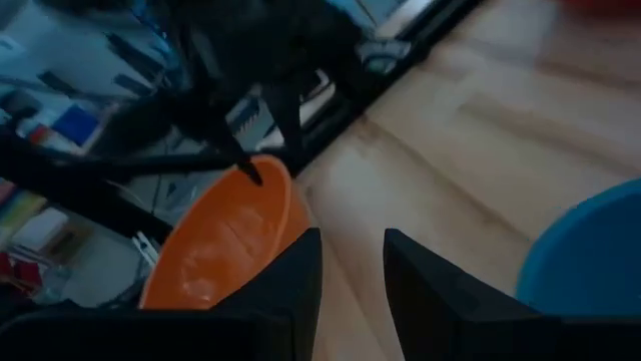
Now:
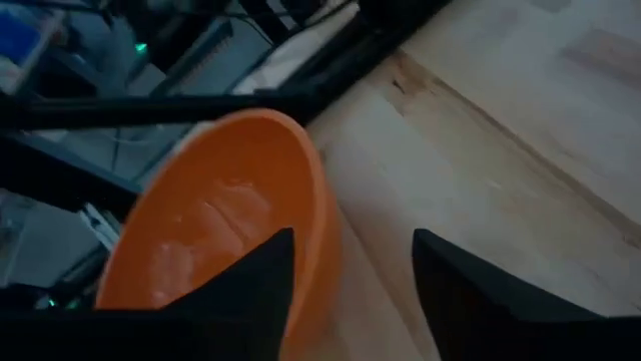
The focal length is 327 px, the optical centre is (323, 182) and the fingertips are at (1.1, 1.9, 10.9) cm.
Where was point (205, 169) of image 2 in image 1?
[224, 200]
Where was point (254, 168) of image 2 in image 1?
[257, 197]
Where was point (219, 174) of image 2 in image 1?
[234, 203]
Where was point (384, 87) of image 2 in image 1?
[353, 140]
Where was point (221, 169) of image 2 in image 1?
[235, 199]
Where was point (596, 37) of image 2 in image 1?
[478, 98]
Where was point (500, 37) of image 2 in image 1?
[426, 101]
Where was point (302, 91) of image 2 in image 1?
[298, 145]
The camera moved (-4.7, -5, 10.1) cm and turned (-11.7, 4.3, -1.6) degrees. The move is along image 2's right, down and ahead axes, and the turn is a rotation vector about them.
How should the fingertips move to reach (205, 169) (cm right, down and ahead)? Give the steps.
Match in image 1: (224, 200)
Lens distortion: small
Corrected for the turn = (224, 200) rotated by (11.7, -4.3, 1.6) degrees = (196, 129)
Shift in y = 129 - 169 = -40 px
Pixels from centre = 129 - 182 = -53 px
Depth = (focal length * move down - pixels from centre * move ahead) / shift = (327 * (-5) - (-53) * 10.1) / (-40) = (-1635 - (-535.3)) / (-40) = -1099.7 / (-40) = 27.5 cm
Right of the camera = (x - centre x) * depth / focal length = (205 - 323) * 27.5 / 327 = -9.9 cm
Down from the camera = (y - centre y) * depth / focal length = (169 - 182) * 27.5 / 327 = -1.1 cm
From the fingertips = (right, down, depth) - fingertips = (-9.9, -1.1, 27.5) - (1.1, 1.9, 10.9) = (-11.0, -3.0, 16.6) cm
Would closing now pinch that exact spot? no
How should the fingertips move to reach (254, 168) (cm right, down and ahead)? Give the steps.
Match in image 1: (257, 197)
Lens distortion: small
Corrected for the turn = (257, 197) rotated by (11.7, -4.3, 1.6) degrees = (230, 127)
Shift in y = 127 - 168 = -41 px
Pixels from centre = 127 - 182 = -55 px
Depth = (focal length * move down - pixels from centre * move ahead) / shift = (327 * (-5) - (-55) * 10.1) / (-41) = (-1635 - (-555.5)) / (-41) = -1079.5 / (-41) = 26.3 cm
Right of the camera = (x - centre x) * depth / focal length = (254 - 323) * 26.3 / 327 = -5.5 cm
Down from the camera = (y - centre y) * depth / focal length = (168 - 182) * 26.3 / 327 = -1.1 cm
From the fingertips = (right, down, depth) - fingertips = (-5.5, -1.1, 26.3) - (1.1, 1.9, 10.9) = (-6.6, -3.0, 15.4) cm
Would closing now pinch that exact spot? no
